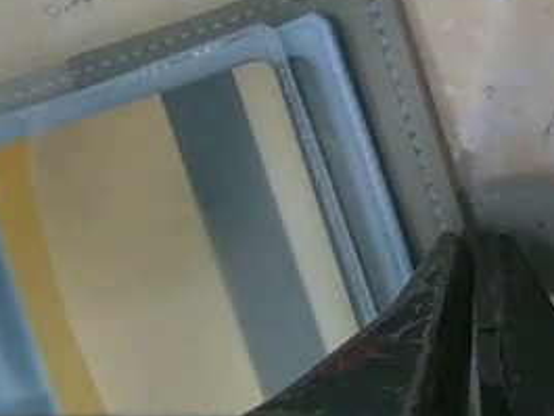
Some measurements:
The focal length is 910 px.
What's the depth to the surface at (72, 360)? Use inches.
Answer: 7.0 inches
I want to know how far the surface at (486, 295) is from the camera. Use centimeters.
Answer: 11.3 centimeters
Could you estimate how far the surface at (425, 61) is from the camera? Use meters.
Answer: 0.151 meters
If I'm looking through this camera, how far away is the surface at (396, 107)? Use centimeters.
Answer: 15.2 centimeters
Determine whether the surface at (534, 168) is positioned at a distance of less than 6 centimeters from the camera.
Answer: No
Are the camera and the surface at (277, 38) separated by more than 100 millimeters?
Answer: Yes
